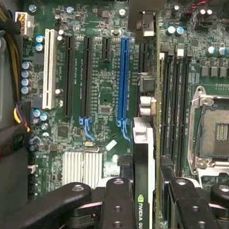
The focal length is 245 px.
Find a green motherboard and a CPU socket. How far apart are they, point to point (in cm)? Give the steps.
Green motherboard: at (95, 92), depth ≈ 27.7 cm
CPU socket: at (221, 132), depth ≈ 28.0 cm
Gap across the image ≈ 15.2 cm
Depth gap = 28.0 − 27.7 = 0.3 cm
Distance = √(gap across the image² + depth gap²) = √(15.2² + 0.3²) = 15.2 cm
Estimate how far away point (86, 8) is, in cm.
27.3
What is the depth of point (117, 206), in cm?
8.8
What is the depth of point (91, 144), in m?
0.277
